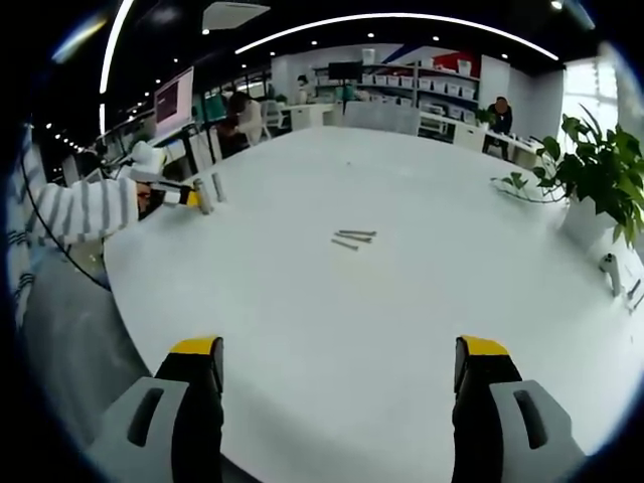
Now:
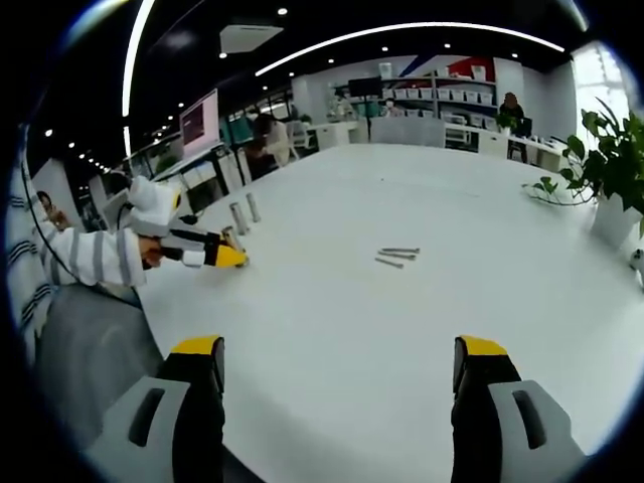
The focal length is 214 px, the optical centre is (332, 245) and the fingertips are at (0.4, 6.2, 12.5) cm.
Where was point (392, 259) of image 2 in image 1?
[348, 241]
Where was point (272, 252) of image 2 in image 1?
[234, 230]
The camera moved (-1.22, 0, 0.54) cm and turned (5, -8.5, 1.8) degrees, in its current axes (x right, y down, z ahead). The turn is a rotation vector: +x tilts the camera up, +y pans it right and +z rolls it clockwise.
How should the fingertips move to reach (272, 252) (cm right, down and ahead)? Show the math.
In image 1: (234, 230)
Lens distortion: small
With the camera's turn undone = (234, 230) rotated by (-5, 8.5, -1.8) degrees = (270, 251)
Shift in x = 270 - 272 = -2 px, too small to triangulate
Estimated depth ~ 33.1 cm
Right of the camera ~ -9.6 cm
Down from the camera ~ 1.0 cm
From the fingertips = (right, down, depth) - fingertips = (-9.6, 1.0, 33.1) - (0.4, 6.2, 12.5) = (-10.0, -5.2, 20.6) cm
If I closed now, would that point be between the fingertips? no
